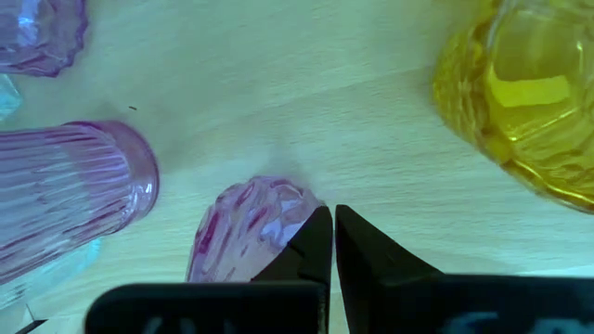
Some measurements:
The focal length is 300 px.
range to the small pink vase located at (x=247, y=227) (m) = 0.125
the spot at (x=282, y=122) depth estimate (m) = 0.156
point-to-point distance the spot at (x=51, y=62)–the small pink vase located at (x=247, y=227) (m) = 0.142
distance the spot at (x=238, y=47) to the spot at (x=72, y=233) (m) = 0.114
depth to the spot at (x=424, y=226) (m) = 0.153
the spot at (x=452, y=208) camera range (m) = 0.149
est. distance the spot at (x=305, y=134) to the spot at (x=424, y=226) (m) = 0.077
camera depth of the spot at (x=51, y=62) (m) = 0.159
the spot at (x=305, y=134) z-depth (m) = 0.155
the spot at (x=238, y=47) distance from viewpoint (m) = 0.153
